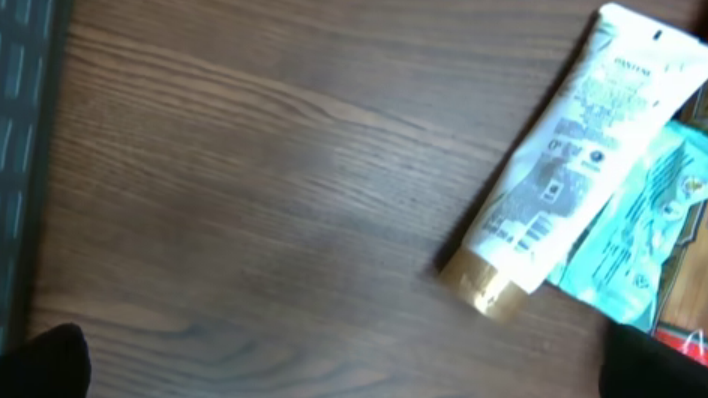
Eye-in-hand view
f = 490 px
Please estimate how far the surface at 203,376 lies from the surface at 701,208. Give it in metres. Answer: 0.318
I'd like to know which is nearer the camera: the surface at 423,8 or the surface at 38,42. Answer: surface at 38,42
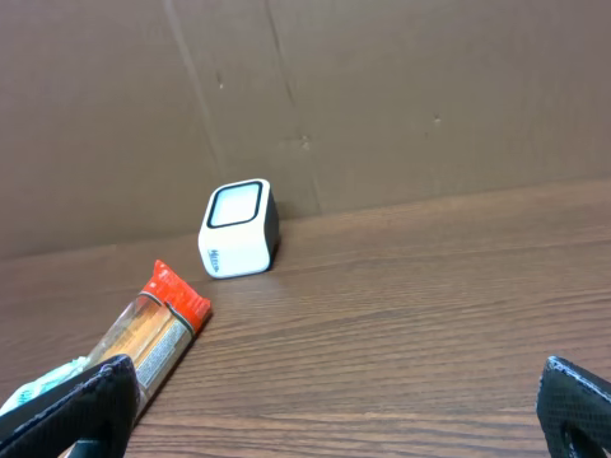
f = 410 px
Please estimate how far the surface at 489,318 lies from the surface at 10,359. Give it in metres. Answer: 0.536
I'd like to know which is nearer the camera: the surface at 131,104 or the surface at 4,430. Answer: surface at 4,430
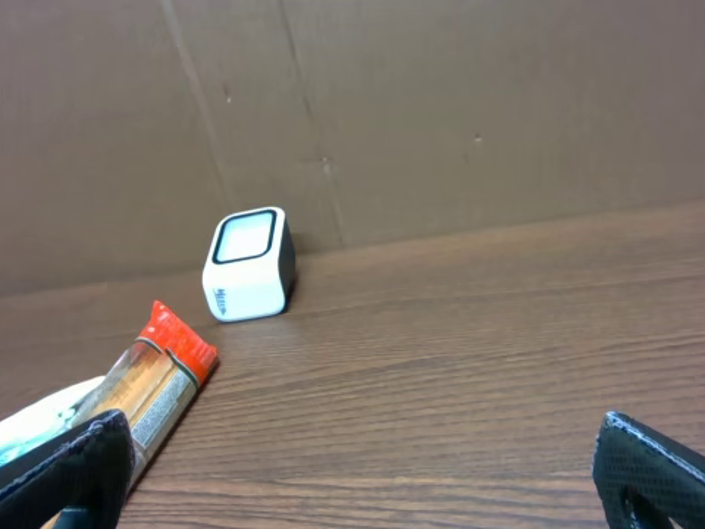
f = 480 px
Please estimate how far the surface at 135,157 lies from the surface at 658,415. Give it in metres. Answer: 0.673
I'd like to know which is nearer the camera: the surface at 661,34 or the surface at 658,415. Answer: surface at 658,415
